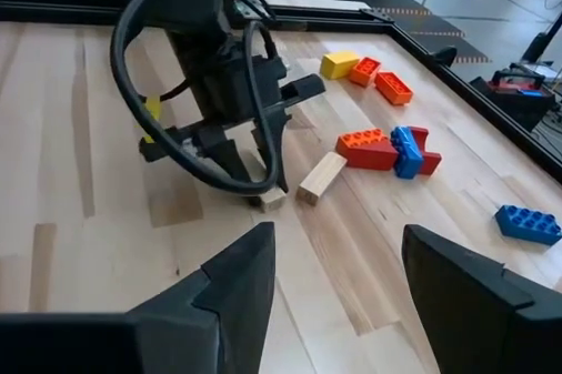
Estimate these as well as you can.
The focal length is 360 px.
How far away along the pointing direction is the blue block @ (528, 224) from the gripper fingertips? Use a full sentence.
The forward distance from the fingertips along the gripper's pointing direction to the blue block @ (528, 224) is 10.4 inches.
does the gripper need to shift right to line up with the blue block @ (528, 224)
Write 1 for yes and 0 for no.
1
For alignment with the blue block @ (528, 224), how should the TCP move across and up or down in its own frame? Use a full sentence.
The in-plane displacement from the gripper axis to the blue block @ (528, 224) amounts to 9.3 inches right and 5.5 inches down.
